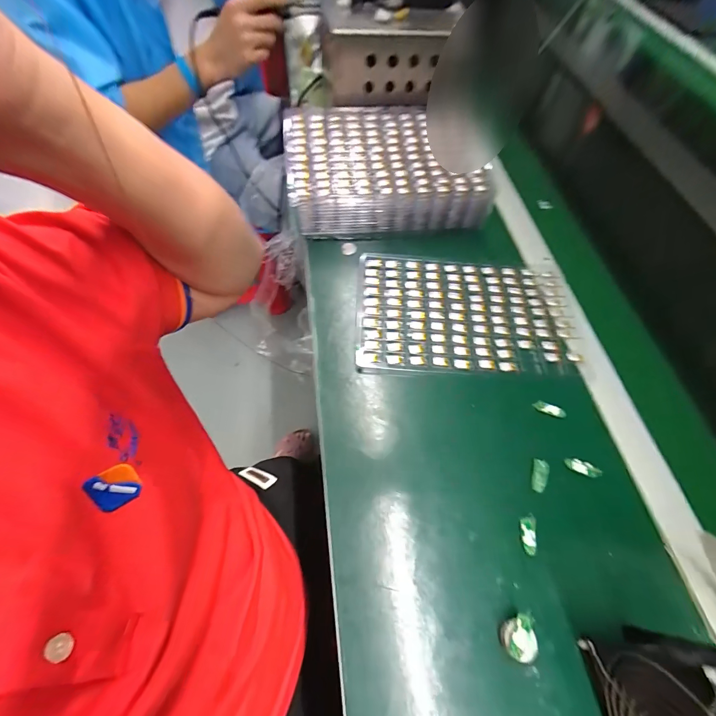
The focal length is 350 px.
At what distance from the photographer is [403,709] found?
0.245 meters

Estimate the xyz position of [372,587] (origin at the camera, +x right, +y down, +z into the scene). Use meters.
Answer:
(0.012, 0.188, 0.285)

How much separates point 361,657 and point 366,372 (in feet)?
0.786

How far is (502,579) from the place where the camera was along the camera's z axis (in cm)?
29.3

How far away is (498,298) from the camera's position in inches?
17.33

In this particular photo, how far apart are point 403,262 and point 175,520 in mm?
372

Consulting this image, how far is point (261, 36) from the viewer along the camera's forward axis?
584 mm

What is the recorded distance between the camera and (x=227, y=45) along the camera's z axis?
566 mm

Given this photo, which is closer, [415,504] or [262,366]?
[415,504]

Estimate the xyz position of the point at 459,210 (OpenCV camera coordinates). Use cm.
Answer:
(13.6, -19.9, 46.9)

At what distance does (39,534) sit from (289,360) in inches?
33.33

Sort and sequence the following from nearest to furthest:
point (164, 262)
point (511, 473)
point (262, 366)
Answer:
point (164, 262), point (511, 473), point (262, 366)

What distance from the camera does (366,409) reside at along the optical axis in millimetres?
363

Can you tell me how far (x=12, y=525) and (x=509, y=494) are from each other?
0.352 metres

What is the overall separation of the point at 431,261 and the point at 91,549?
434 millimetres

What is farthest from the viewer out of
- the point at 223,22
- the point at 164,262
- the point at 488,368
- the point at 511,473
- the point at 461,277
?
the point at 223,22

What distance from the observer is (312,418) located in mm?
1042

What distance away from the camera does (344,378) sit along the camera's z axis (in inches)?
14.79

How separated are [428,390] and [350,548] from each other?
17.0cm

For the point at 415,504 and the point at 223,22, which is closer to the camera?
the point at 415,504

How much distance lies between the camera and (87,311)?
0.707ft

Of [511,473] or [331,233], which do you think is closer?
[511,473]

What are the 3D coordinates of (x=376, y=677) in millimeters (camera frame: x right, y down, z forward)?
(13, 234, 255)
